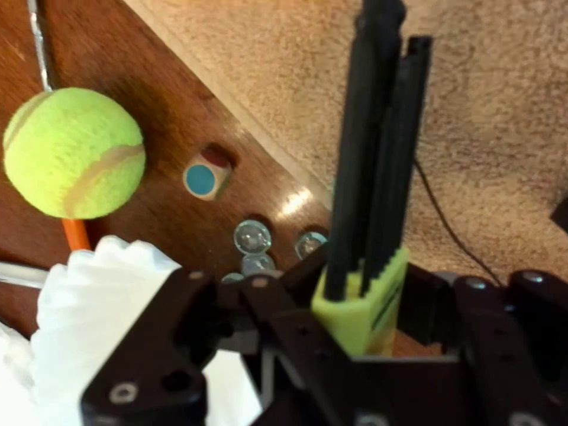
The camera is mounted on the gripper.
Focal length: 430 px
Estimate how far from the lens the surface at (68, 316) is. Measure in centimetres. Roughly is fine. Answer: 23 centimetres.
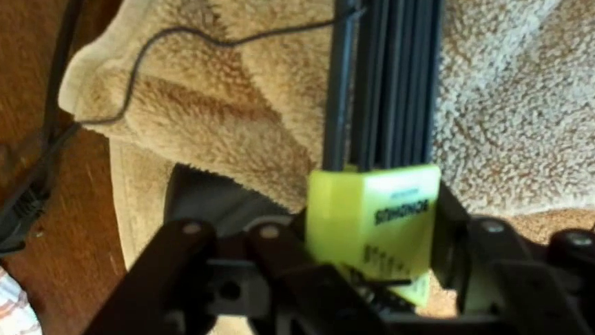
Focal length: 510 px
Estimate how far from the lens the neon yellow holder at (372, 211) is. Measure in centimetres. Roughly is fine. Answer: 13 centimetres.
